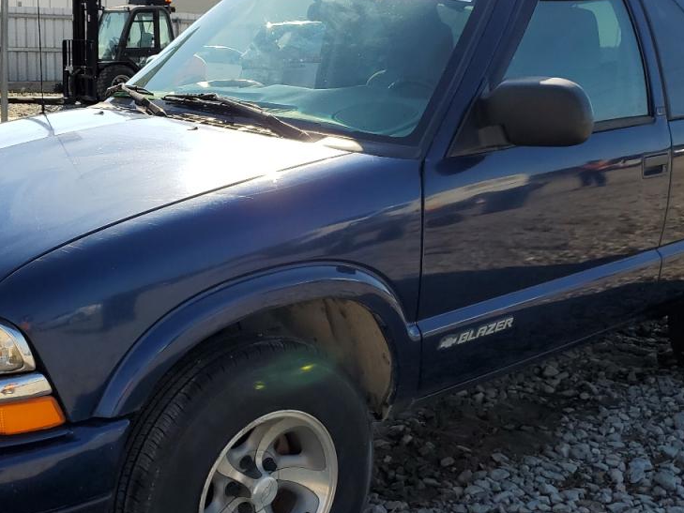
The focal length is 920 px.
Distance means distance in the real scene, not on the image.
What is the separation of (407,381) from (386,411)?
121mm

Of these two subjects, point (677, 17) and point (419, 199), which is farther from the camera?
point (677, 17)

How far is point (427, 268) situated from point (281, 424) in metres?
0.68

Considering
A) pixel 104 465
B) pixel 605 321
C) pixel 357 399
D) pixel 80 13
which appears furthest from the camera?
pixel 80 13

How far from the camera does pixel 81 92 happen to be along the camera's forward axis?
53.5ft

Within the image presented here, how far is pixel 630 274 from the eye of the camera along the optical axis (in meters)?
3.67

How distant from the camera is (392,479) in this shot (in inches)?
137

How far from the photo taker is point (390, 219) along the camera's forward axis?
2692 millimetres

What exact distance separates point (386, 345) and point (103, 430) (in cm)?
95

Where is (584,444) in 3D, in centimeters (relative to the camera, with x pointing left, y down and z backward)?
(-102, 79, -389)

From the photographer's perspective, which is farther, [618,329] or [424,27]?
[618,329]

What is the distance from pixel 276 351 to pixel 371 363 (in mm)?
514

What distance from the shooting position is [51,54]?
95.3 feet

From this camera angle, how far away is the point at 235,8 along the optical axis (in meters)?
3.86

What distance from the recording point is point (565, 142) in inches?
111

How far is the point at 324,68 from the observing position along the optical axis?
3261 millimetres

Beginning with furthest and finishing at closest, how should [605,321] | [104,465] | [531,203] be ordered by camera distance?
[605,321], [531,203], [104,465]

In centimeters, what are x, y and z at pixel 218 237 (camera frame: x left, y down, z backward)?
(31, -5, -232)

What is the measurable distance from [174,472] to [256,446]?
316 millimetres

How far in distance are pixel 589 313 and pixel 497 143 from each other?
3.03ft

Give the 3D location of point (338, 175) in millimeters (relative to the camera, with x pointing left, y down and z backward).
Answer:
(11, -230, -2641)

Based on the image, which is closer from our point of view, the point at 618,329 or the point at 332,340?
the point at 332,340

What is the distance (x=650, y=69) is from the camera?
3.77 metres
